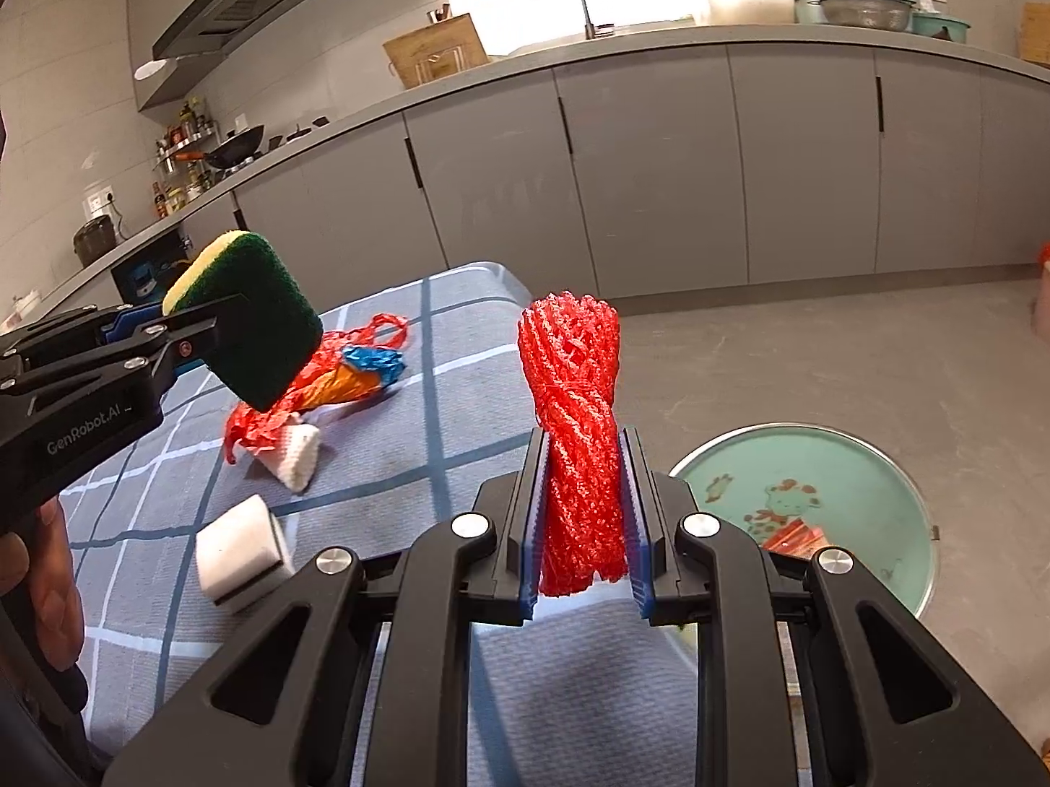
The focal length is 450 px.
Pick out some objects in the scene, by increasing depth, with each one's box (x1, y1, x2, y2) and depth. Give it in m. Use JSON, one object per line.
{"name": "white sponge", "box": [196, 495, 294, 613], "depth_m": 0.161}
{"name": "red plastic bag", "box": [224, 313, 408, 464], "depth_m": 0.230}
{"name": "white sponge", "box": [254, 419, 321, 493], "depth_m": 0.234}
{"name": "round green stool", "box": [671, 423, 937, 616], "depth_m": 0.364}
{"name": "wooden cutting board", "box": [383, 13, 490, 89], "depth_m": 1.285}
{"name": "black wok", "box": [204, 125, 264, 170], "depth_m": 1.329}

